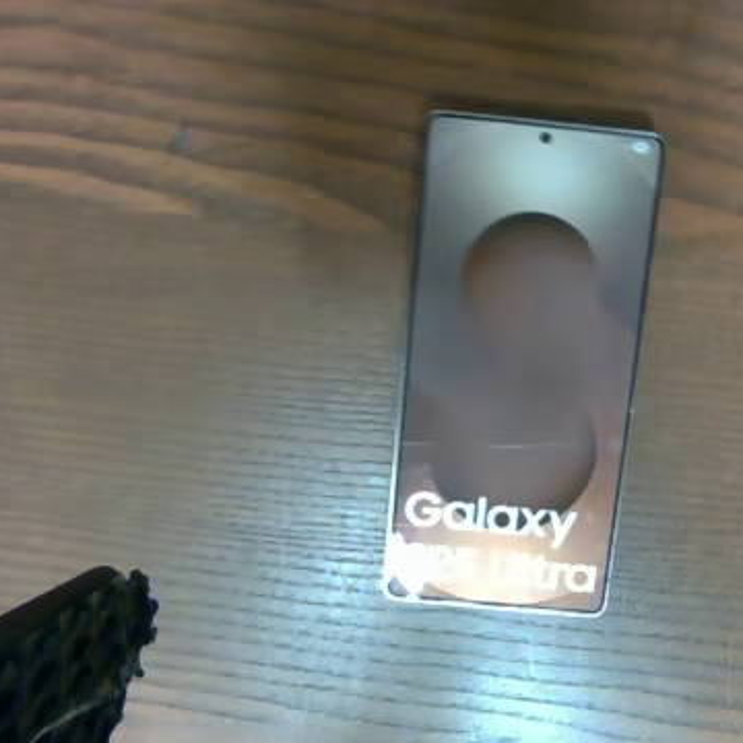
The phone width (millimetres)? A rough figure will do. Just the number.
75
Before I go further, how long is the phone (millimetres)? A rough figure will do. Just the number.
161
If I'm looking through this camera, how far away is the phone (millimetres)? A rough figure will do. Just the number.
212
